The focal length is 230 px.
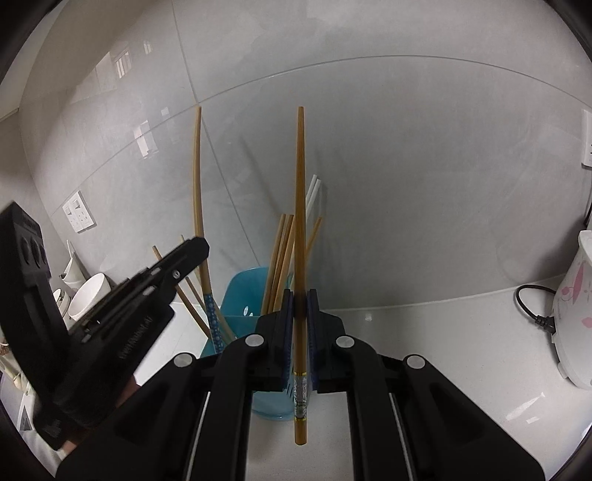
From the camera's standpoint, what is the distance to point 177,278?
0.409ft

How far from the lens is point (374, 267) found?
0.288 m

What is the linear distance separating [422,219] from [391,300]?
14.8cm

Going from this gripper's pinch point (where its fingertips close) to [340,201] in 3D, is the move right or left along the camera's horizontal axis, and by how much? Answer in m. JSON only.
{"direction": "right", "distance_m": 0.040}

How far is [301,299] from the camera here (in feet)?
0.398

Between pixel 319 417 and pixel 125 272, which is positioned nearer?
pixel 319 417

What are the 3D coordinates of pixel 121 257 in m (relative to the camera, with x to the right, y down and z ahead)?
(-0.406, 0.036, 0.395)

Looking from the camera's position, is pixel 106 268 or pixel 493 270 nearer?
pixel 493 270

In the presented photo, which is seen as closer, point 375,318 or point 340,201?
point 340,201

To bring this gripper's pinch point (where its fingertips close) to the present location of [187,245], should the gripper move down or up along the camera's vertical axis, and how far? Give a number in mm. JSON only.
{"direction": "up", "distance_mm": 34}

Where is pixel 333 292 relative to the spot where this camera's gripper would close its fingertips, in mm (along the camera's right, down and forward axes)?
(46, 39, 202)

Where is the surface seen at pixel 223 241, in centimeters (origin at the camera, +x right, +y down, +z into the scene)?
(-11.0, -0.1, 30.6)

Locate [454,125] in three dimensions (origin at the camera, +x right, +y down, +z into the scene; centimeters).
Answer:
(14.8, -11.2, 16.4)

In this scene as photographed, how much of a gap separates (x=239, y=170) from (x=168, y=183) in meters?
0.113

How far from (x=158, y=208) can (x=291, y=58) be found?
0.272m

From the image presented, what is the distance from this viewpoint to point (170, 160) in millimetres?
239

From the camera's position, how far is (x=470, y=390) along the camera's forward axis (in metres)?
0.185

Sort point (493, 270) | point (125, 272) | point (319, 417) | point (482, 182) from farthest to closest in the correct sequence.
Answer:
point (125, 272) → point (493, 270) → point (319, 417) → point (482, 182)

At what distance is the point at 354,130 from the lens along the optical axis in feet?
0.628

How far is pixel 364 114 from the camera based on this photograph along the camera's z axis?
0.592ft

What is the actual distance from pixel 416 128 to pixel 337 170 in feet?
0.298

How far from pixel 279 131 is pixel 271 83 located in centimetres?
5.0

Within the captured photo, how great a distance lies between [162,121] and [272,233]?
0.201 meters

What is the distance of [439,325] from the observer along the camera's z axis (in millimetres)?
280

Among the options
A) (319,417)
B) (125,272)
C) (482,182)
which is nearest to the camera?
(482,182)

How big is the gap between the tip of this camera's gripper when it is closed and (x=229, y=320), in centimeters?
14.5

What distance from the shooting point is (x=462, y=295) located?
0.295m
